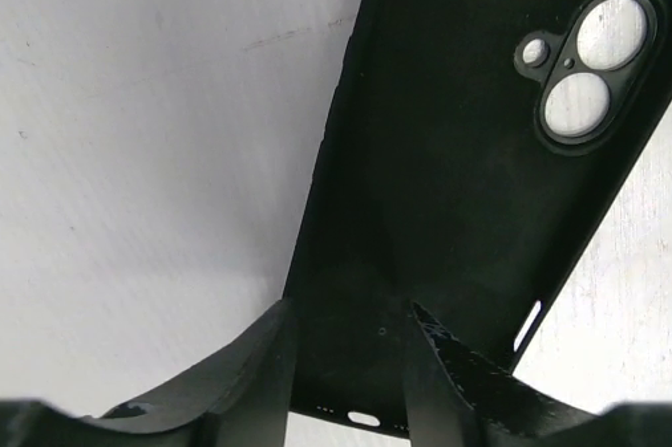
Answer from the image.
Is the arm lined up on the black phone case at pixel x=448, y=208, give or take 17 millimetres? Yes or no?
no

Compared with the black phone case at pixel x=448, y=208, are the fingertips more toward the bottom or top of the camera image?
The fingertips are nearer the bottom of the camera image than the black phone case at pixel x=448, y=208.

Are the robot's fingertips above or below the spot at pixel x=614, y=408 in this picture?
In the picture, the robot's fingertips are above the spot at pixel x=614, y=408.

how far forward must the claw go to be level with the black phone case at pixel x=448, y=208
It's 0.9 inches.

